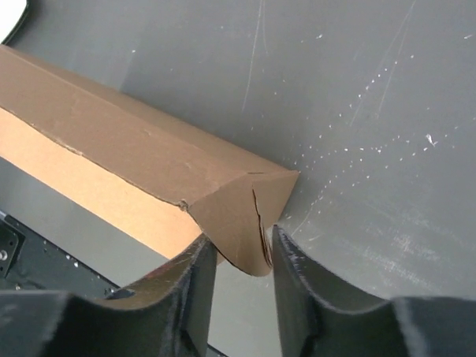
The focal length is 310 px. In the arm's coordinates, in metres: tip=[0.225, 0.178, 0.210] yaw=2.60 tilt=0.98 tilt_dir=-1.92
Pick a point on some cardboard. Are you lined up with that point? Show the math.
Cardboard: at (161, 179)
Going straight down, the gripper lands at: (244, 233)
Error right in the picture: about -0.026 m
Error up in the picture: about 0.023 m
Picture right, in the arm's axes = (cos(yaw), sin(yaw)) = (cos(2.60), sin(2.60)) = (-0.857, 0.516)
Picture up, in the arm's axes = (-sin(yaw), cos(yaw)) = (-0.516, -0.857)
Move = error right * picture right + error up * picture up = -0.026 * (-0.857, 0.516) + 0.023 * (-0.516, -0.857) = (0.010, -0.033) m
Goal = tip + move = (0.225, 0.178) + (0.010, -0.033) = (0.235, 0.145) m
Length of the move = sqrt(0.010^2 + (-0.033)^2) = 0.034 m
Lined up (within 0.02 m)? 0.034 >= 0.02, so no
